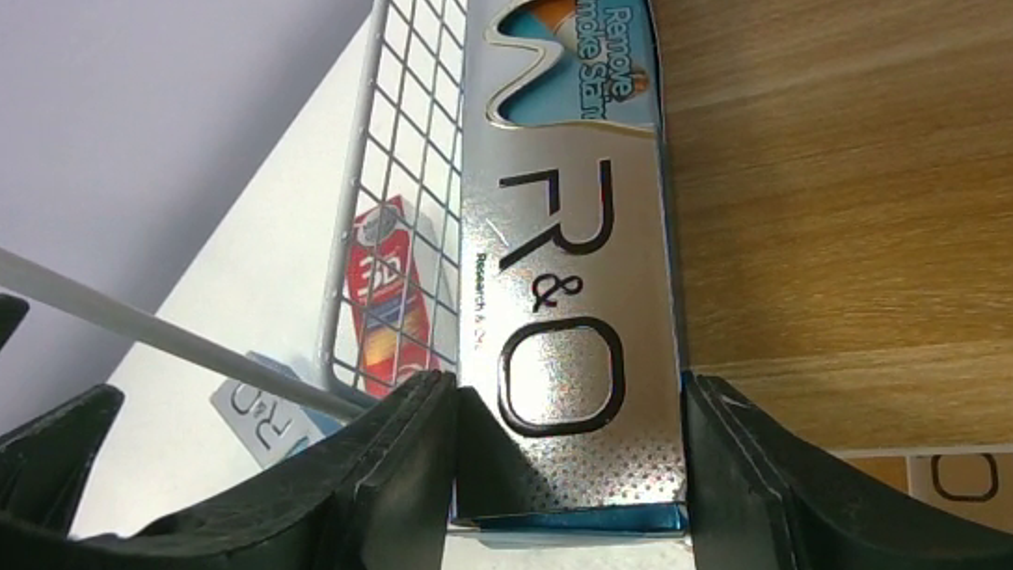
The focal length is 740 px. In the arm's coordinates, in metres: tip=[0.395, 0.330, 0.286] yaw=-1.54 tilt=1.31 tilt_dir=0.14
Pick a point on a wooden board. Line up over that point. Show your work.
Wooden board: pixel (917, 34)
Spot straight below the gripper: (557, 380)
Error right in the picture ≈ 0.085 m
Error up in the picture ≈ 0.090 m
Picture right, in the arm's axes = (cos(yaw), sin(yaw)) = (cos(-1.54), sin(-1.54)) = (0.031, -1.000)
Picture up, in the arm's axes = (-sin(yaw), cos(yaw)) = (1.000, 0.031)
Move = error right * picture right + error up * picture up = 0.085 * (0.031, -1.000) + 0.090 * (1.000, 0.031) = (0.093, -0.082) m
Target = tip + move = (0.395, 0.330) + (0.093, -0.082) = (0.488, 0.248) m
Distance to move = sqrt(0.093^2 + (-0.082)^2) = 0.124 m
Lined up before moving (within 0.02 m)? 0.124 >= 0.02, so no
